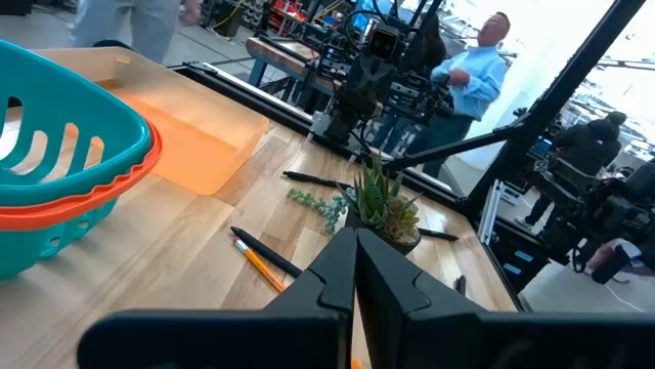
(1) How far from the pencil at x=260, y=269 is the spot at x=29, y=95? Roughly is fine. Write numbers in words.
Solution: Ten inches
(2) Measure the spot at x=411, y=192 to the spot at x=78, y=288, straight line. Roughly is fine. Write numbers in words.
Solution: Twenty-six inches
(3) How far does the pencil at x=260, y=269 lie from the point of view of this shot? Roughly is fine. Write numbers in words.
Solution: Fourteen inches
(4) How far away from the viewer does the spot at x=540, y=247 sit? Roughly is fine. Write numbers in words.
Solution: Thirty-two inches
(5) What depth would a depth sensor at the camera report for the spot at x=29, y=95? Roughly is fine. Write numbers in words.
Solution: Twelve inches
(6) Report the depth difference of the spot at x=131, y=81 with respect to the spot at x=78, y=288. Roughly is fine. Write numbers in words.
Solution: Twelve inches
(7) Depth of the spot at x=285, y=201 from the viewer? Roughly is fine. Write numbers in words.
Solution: Nineteen inches
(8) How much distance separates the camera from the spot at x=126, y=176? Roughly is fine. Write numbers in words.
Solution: Ten inches
